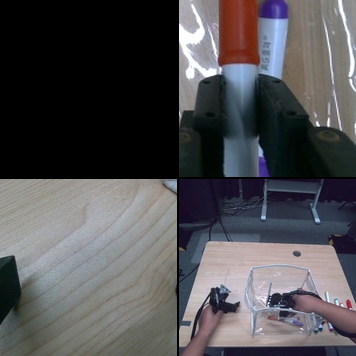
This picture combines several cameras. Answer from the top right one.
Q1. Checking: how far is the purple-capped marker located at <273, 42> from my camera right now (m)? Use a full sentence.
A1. The estimated depth of the purple-capped marker located at <273, 42> from the camera is 0.132 m.

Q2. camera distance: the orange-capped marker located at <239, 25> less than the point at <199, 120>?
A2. no

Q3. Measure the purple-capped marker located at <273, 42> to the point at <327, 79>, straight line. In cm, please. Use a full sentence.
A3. The vector from the purple-capped marker located at <273, 42> to the point at <327, 79> has a length of 4.2 cm.

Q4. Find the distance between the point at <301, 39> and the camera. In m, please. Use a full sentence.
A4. The z-distance from the camera to the point at <301, 39> is 0.145 m.

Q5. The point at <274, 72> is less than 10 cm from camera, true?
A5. no

